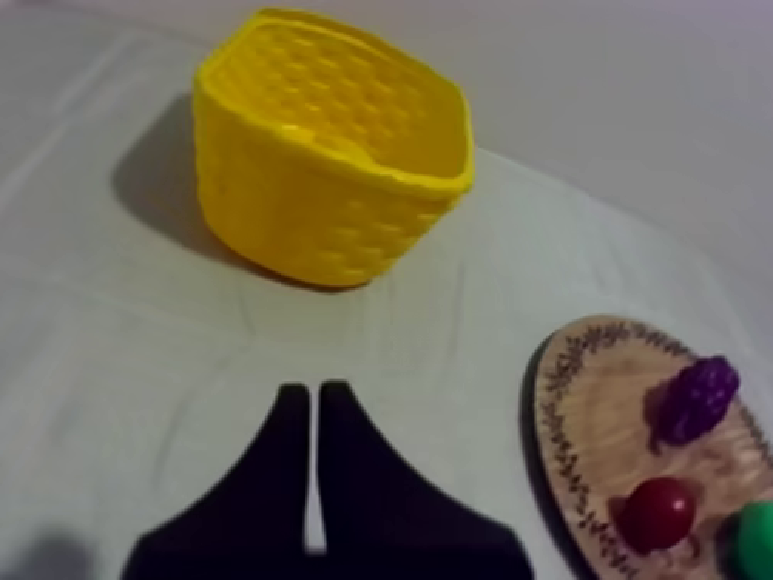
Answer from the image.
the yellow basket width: 17.5 cm
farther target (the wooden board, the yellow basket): the yellow basket
